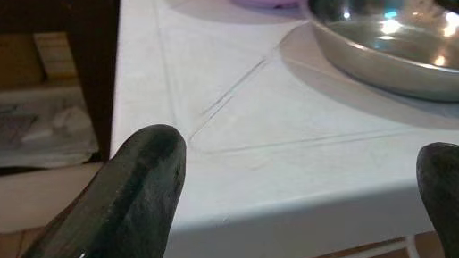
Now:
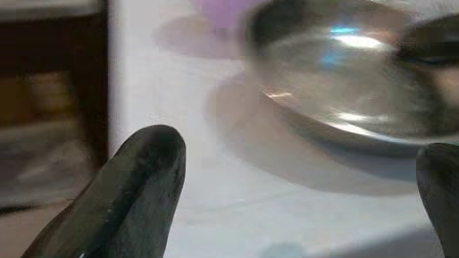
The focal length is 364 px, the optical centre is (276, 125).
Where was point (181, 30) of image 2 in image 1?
out of view
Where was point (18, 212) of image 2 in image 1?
[20, 173]
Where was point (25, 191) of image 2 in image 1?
[28, 153]
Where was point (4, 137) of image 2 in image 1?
[9, 99]
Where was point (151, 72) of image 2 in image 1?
[161, 27]
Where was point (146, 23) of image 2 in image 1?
out of view
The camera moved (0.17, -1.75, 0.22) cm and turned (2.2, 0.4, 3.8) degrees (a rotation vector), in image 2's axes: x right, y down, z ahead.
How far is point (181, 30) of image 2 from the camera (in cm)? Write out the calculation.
In image 1: out of view, so can't triangulate
Estimated depth ≈ 34.9 cm
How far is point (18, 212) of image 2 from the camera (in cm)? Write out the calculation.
In image 1: (20, 173)
Lens distortion: small
Without the rotation = (20, 173) rotated by (-2.2, -0.4, -3.8) degrees = (19, 205)
Parallax in y = 205 − 212 = -7 px, too small to triangulate
Estimated depth ≈ 81.7 cm
